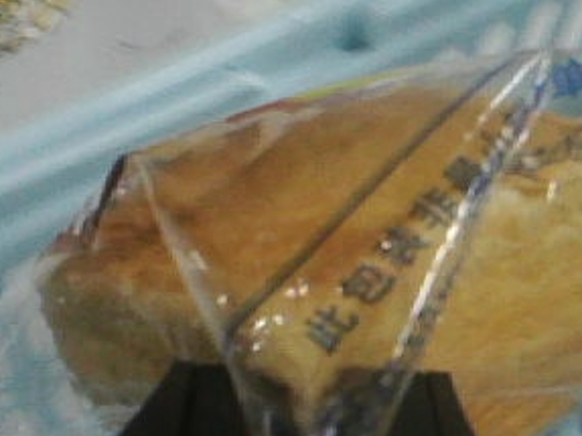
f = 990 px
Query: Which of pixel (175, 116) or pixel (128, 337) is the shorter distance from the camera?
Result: Pixel (128, 337).
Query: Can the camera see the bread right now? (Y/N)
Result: Y.
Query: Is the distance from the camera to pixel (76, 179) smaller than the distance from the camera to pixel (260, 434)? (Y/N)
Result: N.
